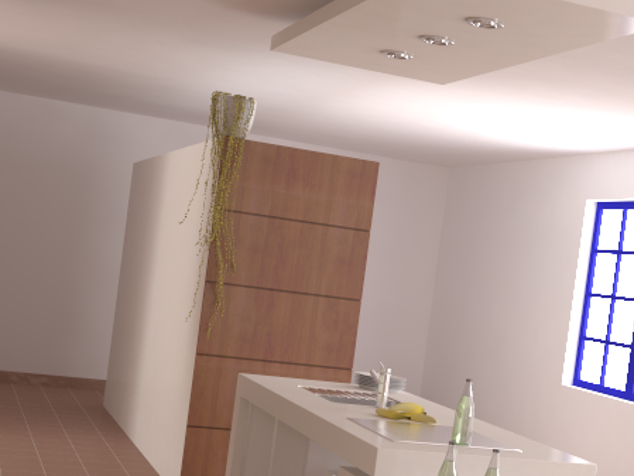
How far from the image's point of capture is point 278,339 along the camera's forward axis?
23.2ft

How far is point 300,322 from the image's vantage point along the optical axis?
711 centimetres

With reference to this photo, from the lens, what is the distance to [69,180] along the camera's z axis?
450 inches

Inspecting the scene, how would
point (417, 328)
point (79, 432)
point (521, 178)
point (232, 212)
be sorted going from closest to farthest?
point (232, 212) → point (79, 432) → point (521, 178) → point (417, 328)

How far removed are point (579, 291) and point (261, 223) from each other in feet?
11.1

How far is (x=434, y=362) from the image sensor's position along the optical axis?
39.6 ft

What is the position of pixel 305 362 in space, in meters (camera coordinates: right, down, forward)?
(-0.06, 0.70, 7.12)

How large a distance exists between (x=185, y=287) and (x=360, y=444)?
345 centimetres

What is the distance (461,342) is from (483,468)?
7.38 metres

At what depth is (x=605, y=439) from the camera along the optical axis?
28.5 ft

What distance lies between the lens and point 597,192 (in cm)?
933

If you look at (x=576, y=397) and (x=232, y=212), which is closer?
(x=232, y=212)

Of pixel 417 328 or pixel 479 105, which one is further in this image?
pixel 417 328

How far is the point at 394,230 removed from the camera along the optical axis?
12.2 meters

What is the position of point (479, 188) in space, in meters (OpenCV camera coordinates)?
(1.50, -0.46, 11.58)

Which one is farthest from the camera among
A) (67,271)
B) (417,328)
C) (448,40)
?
(417,328)

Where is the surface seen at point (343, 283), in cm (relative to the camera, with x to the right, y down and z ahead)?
(16, 26, 718)

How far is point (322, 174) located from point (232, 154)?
1.73ft

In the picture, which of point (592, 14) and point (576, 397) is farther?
point (576, 397)

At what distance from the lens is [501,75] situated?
21.9 feet

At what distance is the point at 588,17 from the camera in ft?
14.5

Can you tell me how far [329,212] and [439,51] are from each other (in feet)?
6.04

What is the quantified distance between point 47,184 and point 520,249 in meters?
4.18
